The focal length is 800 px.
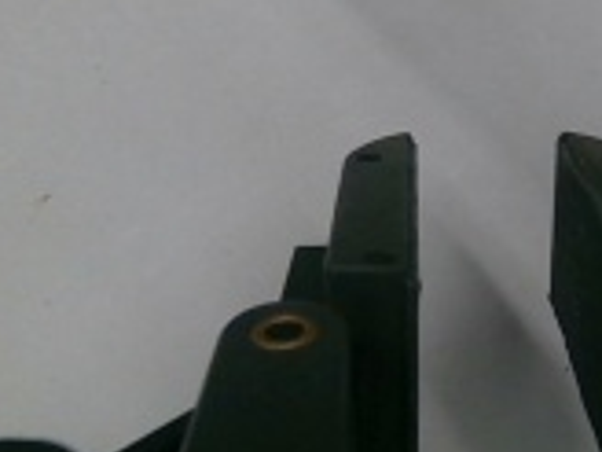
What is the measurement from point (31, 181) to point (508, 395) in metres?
0.09

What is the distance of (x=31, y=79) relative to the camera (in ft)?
0.49

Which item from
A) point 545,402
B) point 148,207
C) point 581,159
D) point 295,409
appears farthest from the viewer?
point 148,207

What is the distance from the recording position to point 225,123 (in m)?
0.14

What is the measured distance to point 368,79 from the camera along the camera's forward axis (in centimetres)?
14.0

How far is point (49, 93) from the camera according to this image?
0.15 m

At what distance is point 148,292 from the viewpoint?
130 mm

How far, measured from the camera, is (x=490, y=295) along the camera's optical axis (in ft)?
0.40

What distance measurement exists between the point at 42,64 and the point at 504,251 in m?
0.09

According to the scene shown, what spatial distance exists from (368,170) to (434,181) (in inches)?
1.75

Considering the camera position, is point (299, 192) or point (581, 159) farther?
point (299, 192)

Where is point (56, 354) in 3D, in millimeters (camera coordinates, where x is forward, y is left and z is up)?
(128, 36, -19)

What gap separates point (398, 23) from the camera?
14.3cm

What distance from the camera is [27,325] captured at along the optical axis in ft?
0.43

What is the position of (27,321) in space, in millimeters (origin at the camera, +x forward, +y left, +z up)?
(131, 41, -14)

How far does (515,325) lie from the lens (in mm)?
120

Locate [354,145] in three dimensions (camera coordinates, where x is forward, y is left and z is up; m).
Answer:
(0.135, -0.009, 0.014)

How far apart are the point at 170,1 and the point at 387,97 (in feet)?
0.15

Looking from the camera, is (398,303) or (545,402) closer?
(398,303)

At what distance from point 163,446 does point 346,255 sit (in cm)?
2.2

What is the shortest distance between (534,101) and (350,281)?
0.08 meters

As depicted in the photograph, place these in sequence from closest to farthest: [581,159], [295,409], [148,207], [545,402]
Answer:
[295,409] → [581,159] → [545,402] → [148,207]
